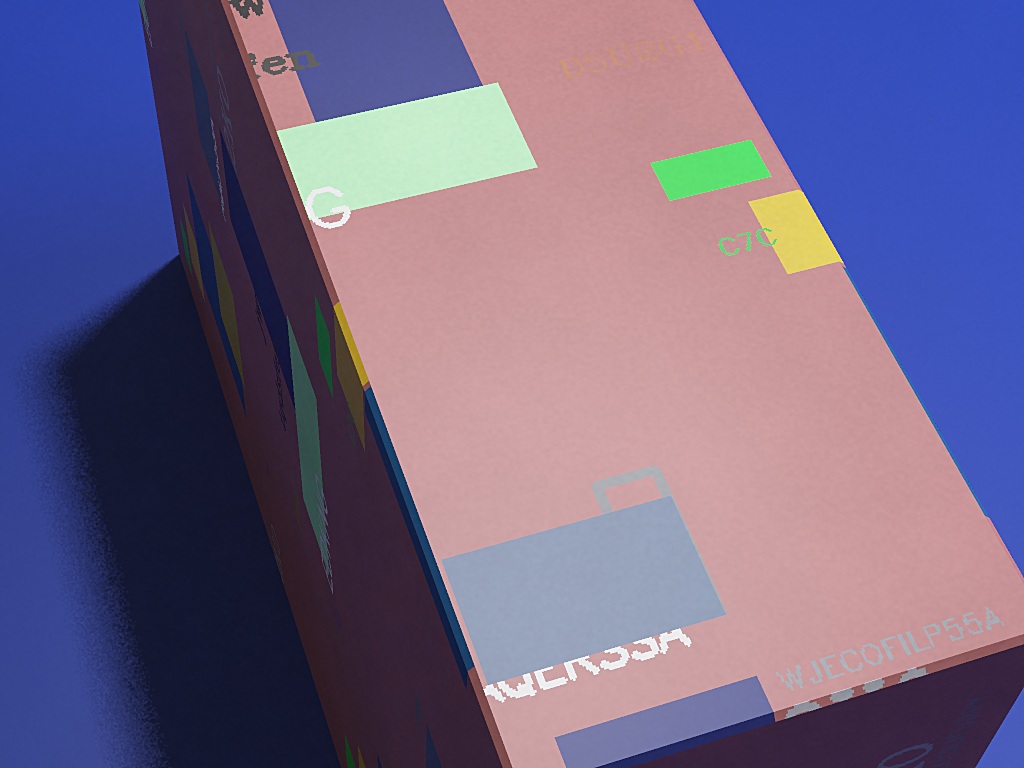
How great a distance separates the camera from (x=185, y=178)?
1.229 feet

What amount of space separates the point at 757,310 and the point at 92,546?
0.21 metres

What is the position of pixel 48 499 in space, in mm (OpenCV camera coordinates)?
(-100, 25, 401)

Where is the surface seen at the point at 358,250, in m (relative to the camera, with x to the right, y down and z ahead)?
(-0.019, -0.016, 0.227)

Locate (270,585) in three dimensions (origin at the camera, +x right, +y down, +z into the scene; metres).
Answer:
(-0.051, 0.043, 0.392)

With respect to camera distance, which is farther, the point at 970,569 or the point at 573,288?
the point at 573,288

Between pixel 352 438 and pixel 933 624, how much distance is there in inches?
3.03

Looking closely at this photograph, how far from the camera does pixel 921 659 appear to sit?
7.79 inches

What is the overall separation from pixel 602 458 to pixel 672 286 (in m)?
0.03

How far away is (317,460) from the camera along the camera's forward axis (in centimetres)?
27.8

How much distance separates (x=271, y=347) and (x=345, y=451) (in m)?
0.06

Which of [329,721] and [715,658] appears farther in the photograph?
[329,721]

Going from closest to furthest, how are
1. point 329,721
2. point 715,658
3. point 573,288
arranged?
point 715,658 < point 573,288 < point 329,721

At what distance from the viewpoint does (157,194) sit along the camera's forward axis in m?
0.45

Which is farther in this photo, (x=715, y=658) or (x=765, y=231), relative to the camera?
(x=765, y=231)

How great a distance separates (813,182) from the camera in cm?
46.5

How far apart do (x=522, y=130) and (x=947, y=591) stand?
81 mm

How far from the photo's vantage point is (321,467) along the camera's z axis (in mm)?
275

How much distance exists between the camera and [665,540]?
20.5 centimetres

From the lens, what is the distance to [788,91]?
48.3 centimetres

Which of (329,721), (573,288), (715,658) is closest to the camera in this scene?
(715,658)

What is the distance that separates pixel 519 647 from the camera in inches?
7.74

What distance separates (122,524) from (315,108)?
0.18m
